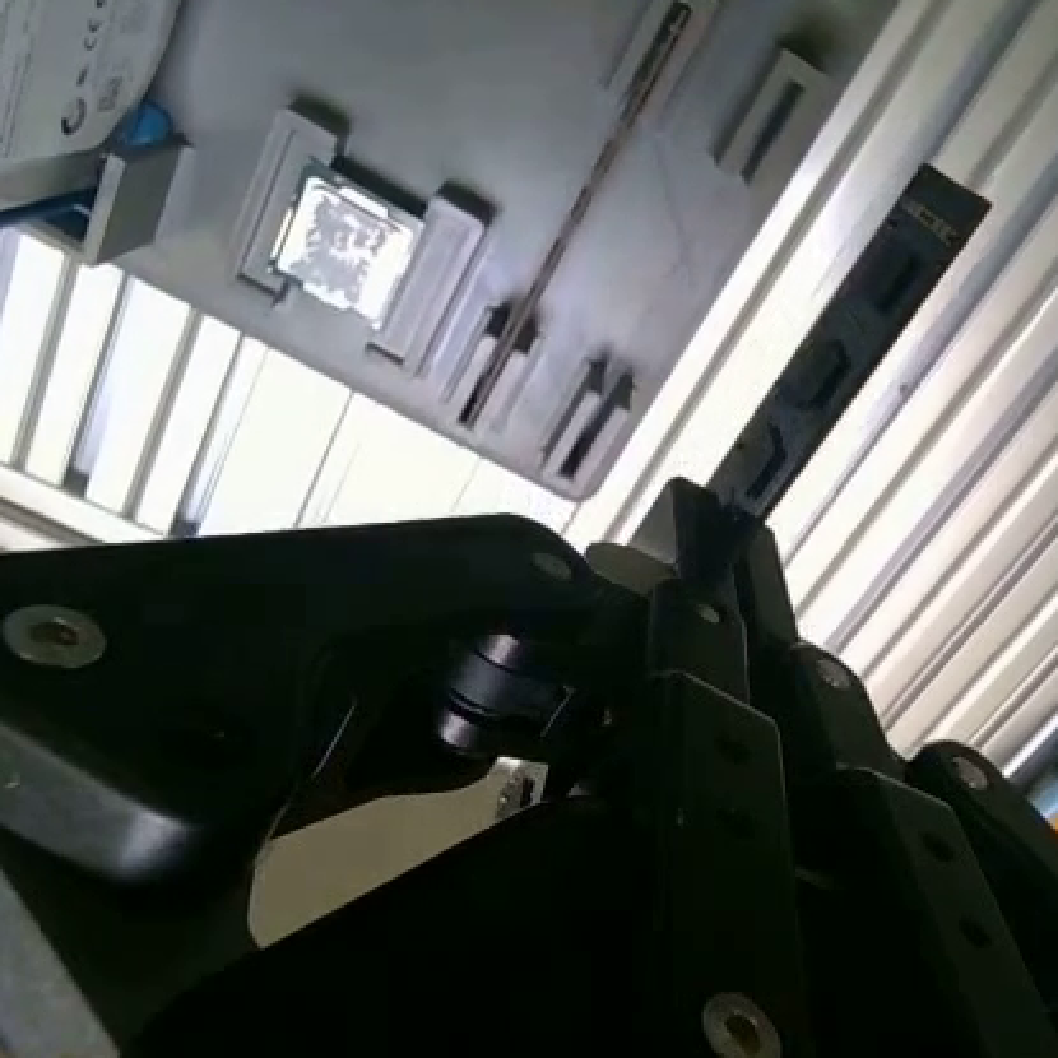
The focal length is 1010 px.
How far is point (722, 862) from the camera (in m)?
0.08
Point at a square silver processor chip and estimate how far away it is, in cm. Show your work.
Position in the image: (347, 240)
Endpoints: (285, 218), (403, 273)
Size in the image = sqrt((403 - 285)**2 + (273 - 218)**2) = 130 px
Actual size ~ 3.7 cm
Distance from the camera = focal length * actual size / size in the image = 1010 * 3.7 / 130 = 28.7 cm
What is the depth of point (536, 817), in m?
0.09
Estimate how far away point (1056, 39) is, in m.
0.29
